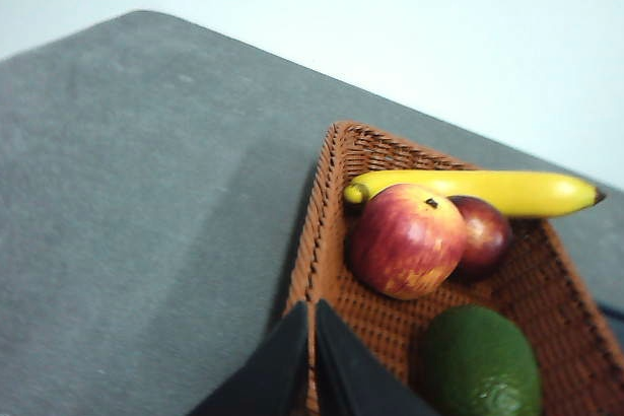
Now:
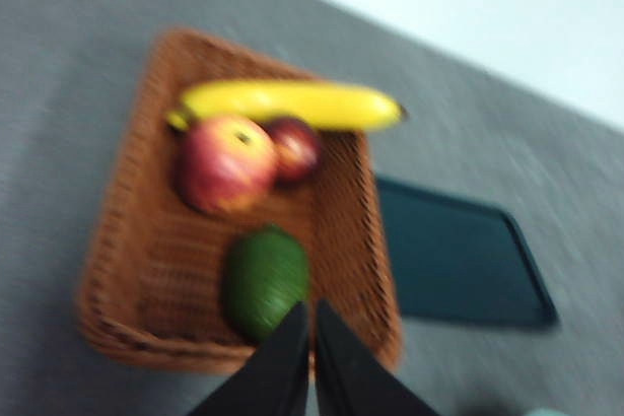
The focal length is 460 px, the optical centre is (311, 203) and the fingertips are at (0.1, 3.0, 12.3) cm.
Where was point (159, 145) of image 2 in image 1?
[336, 217]
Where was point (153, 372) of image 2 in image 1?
out of view
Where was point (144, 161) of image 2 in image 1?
[327, 226]
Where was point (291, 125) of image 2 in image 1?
[474, 202]
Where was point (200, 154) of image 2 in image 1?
[386, 217]
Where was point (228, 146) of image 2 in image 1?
[418, 208]
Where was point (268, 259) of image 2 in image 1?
[489, 336]
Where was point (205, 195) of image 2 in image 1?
[390, 265]
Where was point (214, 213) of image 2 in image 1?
[394, 293]
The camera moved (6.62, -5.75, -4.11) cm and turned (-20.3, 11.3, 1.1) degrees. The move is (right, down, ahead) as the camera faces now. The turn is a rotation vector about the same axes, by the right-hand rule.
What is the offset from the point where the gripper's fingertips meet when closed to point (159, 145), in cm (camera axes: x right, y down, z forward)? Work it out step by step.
In image 1: (336, 217)
Lens distortion: small
Without the rotation = (336, 217) rotated by (20.3, -11.3, -1.1) degrees = (241, 48)
Parallax in y = 48 - 145 = -97 px
Pixels from centre = 48 - 203 = -155 px
Depth = (focal length × move down - pixels from centre × move ahead) / parallax = (460 × (-5.75) - (-155) × (-4.11)) / (-97) = (-2645 - 637.05) / (-97) = -3282.05 / (-97) = 33.8 cm
Right of the camera = (x - centre x) × depth / focal length = (159 - 311) × 33.8 / 460 = -11.2 cm
Down from the camera = (y - centre y) × depth / focal length = (145 - 203) × 33.8 / 460 = -4.3 cm
From the fingertips = (right, down, depth) - fingertips = (-11.2, -4.3, 33.8) - (0.1, 3.0, 12.3) = (-11.3, -7.3, 21.5) cm
Between the fingers? no
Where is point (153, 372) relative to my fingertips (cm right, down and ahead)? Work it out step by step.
In image 1: out of view, so can't triangulate
Depth by eye ≈ 28.1 cm
Right of the camera = (x - centre x) × depth / focal length = (153 - 311) × 28.1 / 460 = -9.7 cm
Down from the camera = (y - centre y) × depth / focal length = (372 - 203) × 28.1 / 460 = 10.3 cm
From the fingertips = (right, down, depth) - fingertips = (-9.7, 10.3, 28.1) - (0.1, 3.0, 12.3) = (-9.8, 7.3, 15.8) cm
Between the fingers? no
